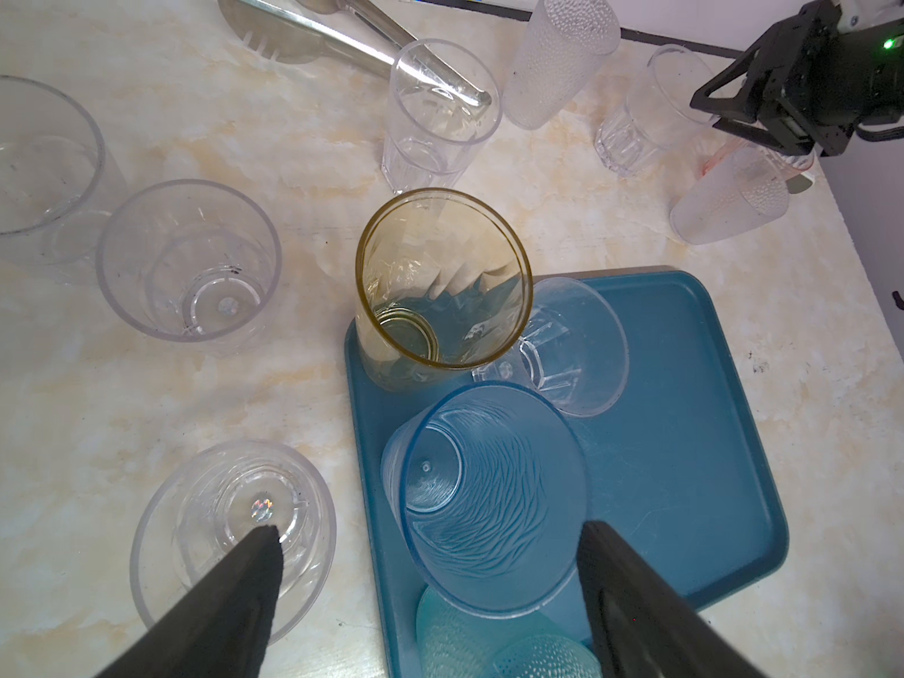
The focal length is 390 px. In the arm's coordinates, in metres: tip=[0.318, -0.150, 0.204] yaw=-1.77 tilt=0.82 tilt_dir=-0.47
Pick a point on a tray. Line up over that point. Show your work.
Tray: at (679, 467)
Going straight down, the gripper lands at: (349, 493)
Offset right in the image ≈ 0.291 m
Offset up in the image ≈ 0.015 m
Image right, in the arm's axes = (cos(yaw), sin(yaw)) = (cos(-1.77), sin(-1.77)) = (-0.198, -0.980)
Image up, in the arm's axes = (-sin(yaw), cos(yaw)) = (0.980, -0.198)
Move = offset right · image right + offset up · image up = 0.291 · (-0.198, -0.980) + 0.015 · (0.980, -0.198) = (-0.043, -0.288) m
Goal = tip + move = (0.318, -0.150) + (-0.043, -0.288) = (0.275, -0.438) m
Distance to move = √((-0.043)² + (-0.288)²) = 0.291 m
Lined up already (within 0.02 m)? 0.291 ≥ 0.02, so no
